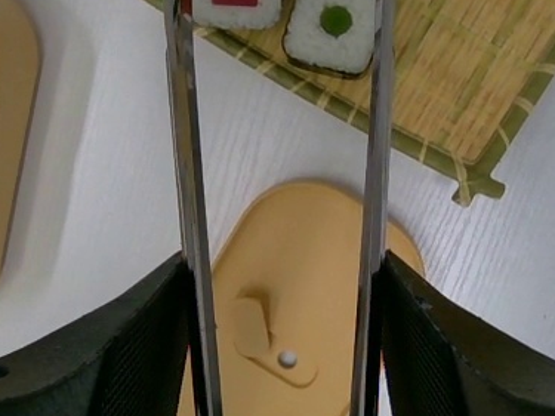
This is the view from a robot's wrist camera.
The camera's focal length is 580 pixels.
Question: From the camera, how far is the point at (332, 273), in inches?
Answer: roughly 11.7 inches

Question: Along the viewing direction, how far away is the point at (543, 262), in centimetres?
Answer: roughly 28.5 centimetres

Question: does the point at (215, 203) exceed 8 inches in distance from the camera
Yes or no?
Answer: yes

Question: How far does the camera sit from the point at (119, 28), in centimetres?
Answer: roughly 29.7 centimetres

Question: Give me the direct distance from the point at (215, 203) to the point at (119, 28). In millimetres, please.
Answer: roughly 103 millimetres

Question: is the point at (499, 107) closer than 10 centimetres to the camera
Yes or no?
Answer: no

